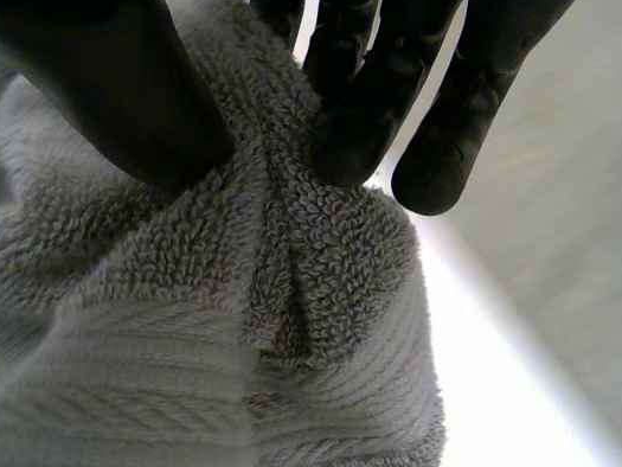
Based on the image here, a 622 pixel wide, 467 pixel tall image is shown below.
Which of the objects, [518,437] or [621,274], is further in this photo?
[621,274]

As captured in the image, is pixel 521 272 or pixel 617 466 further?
pixel 521 272

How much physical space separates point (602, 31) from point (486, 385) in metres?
0.489

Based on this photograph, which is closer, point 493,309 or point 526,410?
point 526,410

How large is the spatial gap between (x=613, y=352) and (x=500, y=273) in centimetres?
17.0

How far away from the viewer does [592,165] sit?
0.629m

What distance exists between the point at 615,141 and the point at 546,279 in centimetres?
19.9

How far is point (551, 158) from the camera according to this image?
26.26 inches

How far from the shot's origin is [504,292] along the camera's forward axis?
2.313 ft

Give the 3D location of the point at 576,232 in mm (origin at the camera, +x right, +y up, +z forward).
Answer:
(354, 1, 640)

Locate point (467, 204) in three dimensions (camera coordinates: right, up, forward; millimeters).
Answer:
(249, 47, 758)

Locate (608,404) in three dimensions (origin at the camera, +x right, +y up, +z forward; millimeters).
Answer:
(368, -212, 603)

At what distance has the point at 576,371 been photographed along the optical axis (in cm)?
63.0

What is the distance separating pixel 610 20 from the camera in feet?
2.037

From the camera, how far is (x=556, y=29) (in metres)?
0.670

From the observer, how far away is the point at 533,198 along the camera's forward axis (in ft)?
2.238

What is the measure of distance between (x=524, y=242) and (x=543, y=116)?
18.2 centimetres

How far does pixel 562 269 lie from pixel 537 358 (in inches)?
4.94

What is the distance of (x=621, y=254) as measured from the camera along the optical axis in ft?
1.970

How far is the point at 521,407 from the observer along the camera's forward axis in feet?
1.714

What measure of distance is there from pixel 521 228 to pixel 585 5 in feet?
1.037
